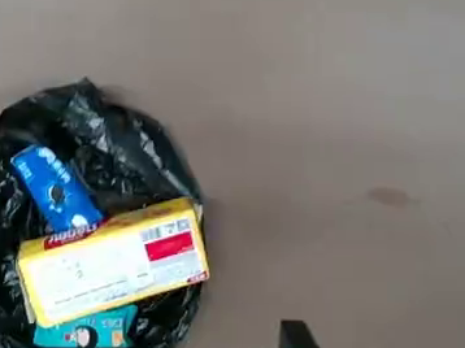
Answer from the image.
Sideways and up-down adjustment to point the claw at the bag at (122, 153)? Answer in cm. Roughly is fine. Positive means right and down. -> [-4, -1]
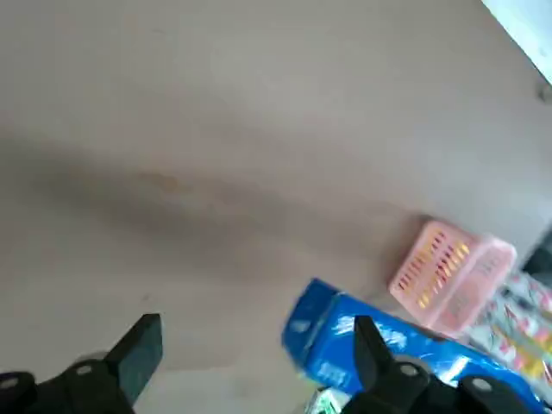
Sideways and up-down adjustment to point the claw at the blue packet? Answer in cm. Roughly is fine. Count right and down as positive. -> [+3, +3]
